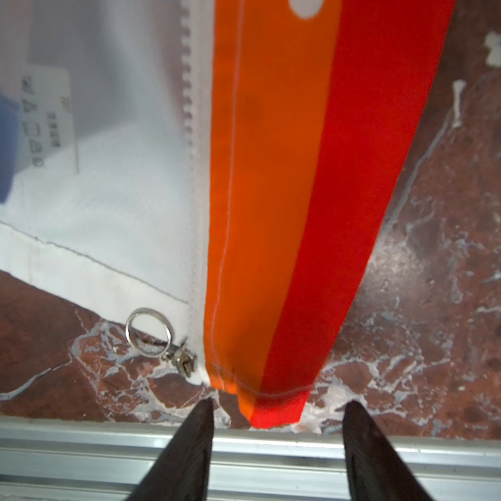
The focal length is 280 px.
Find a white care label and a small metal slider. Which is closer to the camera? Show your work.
White care label: pixel (47, 145), depth ≈ 9.6 cm
Small metal slider: pixel (178, 355), depth ≈ 12.8 cm
Depths: 9.6 < 12.8
Closer to the camera: white care label
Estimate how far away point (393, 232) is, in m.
0.100
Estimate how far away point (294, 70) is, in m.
0.077
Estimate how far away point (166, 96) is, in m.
0.088
